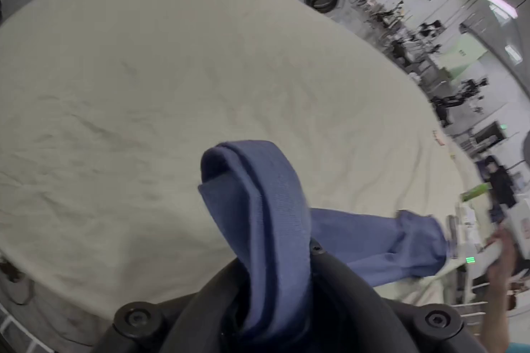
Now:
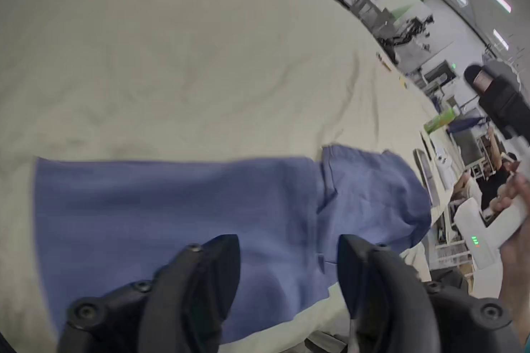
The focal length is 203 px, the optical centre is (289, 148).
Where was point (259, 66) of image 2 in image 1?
[373, 159]
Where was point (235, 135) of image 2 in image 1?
[366, 201]
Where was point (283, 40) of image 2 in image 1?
[381, 136]
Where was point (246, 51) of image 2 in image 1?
[366, 148]
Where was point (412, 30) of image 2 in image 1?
[467, 91]
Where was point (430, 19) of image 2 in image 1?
[485, 81]
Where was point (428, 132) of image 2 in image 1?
[464, 200]
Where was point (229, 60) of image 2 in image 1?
[360, 155]
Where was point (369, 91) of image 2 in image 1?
[425, 171]
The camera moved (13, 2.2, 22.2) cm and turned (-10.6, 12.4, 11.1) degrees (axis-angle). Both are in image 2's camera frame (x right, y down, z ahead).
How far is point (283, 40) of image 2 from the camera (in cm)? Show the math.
In image 1: (381, 136)
Lens distortion: too large to triangulate
Estimated depth ≈ 33.3 cm
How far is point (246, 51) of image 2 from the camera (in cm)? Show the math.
In image 1: (366, 148)
Lens distortion: too large to triangulate
Estimated depth ≈ 25.8 cm
